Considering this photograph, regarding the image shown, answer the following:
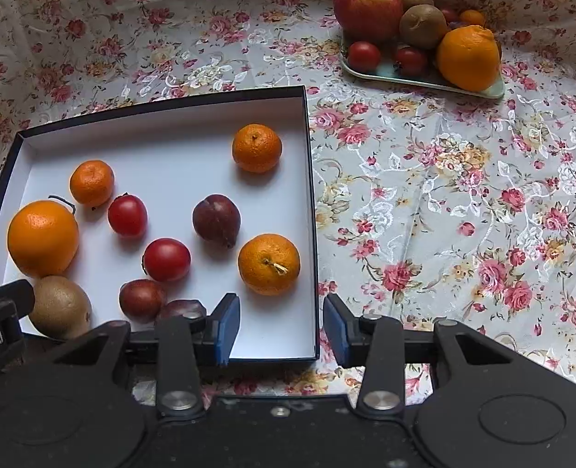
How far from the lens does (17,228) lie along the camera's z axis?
21.5 cm

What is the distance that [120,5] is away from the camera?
0.31m

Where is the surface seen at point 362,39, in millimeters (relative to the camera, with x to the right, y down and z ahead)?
(81, -205, 318)

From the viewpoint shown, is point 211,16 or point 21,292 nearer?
point 21,292

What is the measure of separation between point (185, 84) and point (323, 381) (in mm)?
317

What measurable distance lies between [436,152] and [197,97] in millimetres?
214

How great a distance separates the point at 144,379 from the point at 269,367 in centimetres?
9.4

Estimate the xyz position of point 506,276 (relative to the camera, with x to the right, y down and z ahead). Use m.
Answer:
(0.173, 0.036, 0.233)

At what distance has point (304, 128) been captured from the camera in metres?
0.29

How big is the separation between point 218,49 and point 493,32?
13.77 inches

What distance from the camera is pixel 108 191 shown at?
271 millimetres

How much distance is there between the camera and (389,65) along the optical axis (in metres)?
0.32

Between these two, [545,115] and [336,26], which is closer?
[545,115]

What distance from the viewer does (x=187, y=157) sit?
0.29 m

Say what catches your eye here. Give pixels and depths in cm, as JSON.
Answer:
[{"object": "shallow black-rimmed white cardboard box", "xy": [310, 210], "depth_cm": 23.5}, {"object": "pale green tray", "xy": [370, 69], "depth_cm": 30.9}]

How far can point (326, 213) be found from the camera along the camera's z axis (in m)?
0.27

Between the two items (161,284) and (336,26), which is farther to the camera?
(336,26)

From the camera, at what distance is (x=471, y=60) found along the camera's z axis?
25.5cm
